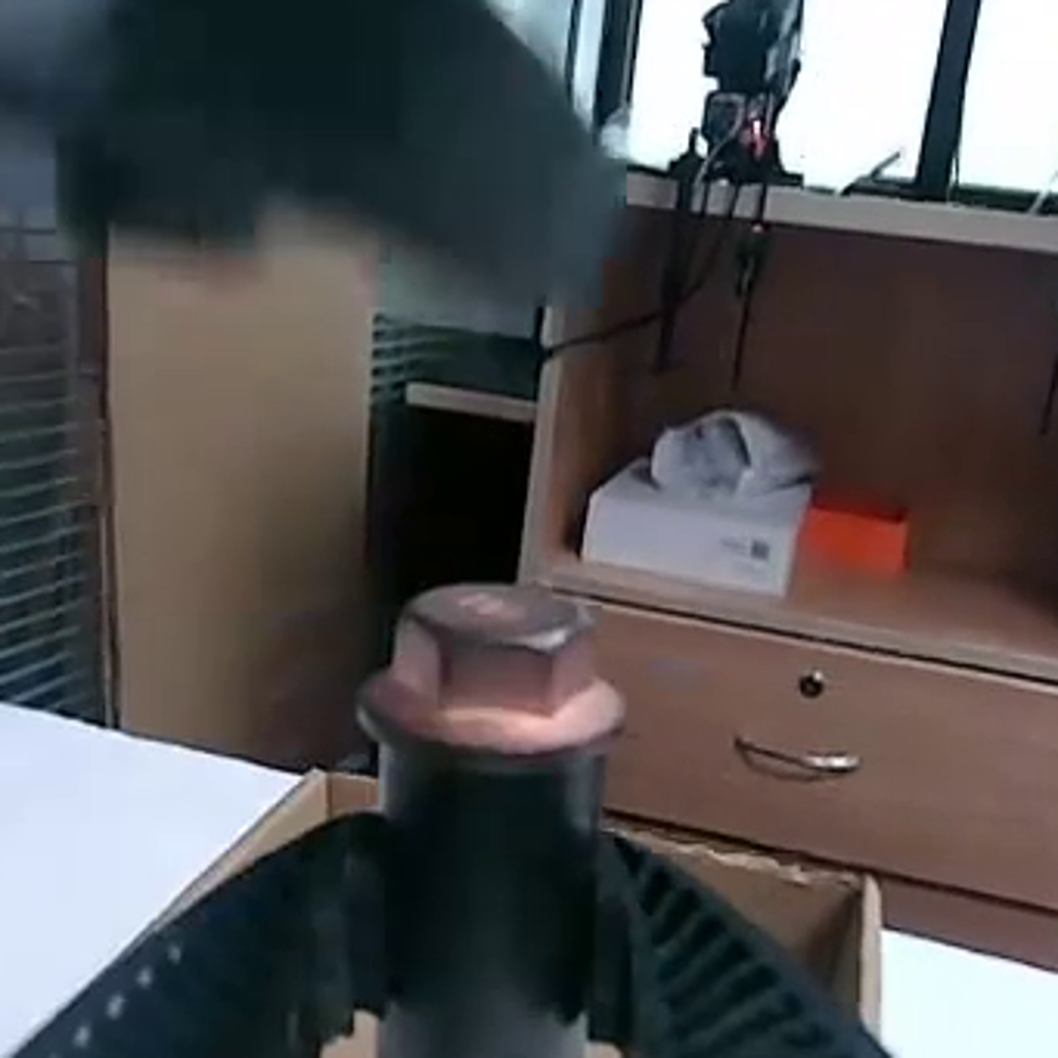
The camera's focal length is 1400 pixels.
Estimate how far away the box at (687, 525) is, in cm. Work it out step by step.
Actual size: about 14.9 cm
Opposite edges: (589, 513), (795, 540)
Apparent size = sqrt((795 - 589)^2 + (540 - 513)^2) = 208 px
Depth = focal length * actual size / apparent size = 1400 * 14.9 / 208 = 100.3 cm
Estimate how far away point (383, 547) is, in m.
1.273
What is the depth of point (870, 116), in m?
1.328
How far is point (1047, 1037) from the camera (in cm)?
35.9
